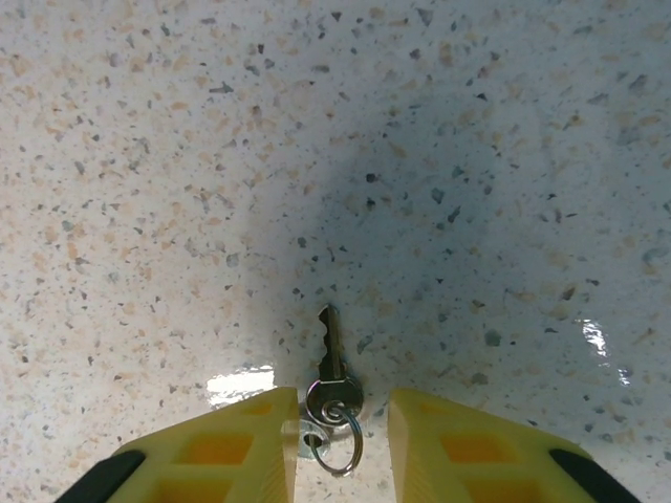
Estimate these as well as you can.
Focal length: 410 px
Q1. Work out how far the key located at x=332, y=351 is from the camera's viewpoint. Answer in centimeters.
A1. Roughly 9.7 cm from the viewpoint.

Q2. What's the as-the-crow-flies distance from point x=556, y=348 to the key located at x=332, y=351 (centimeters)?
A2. It's about 4.9 cm.

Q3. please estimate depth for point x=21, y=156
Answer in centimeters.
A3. 10.3 cm or so.

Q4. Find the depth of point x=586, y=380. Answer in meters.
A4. Roughly 0.089 m from the viewpoint.

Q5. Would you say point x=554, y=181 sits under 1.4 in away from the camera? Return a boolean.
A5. false

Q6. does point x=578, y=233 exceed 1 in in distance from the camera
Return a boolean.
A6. true

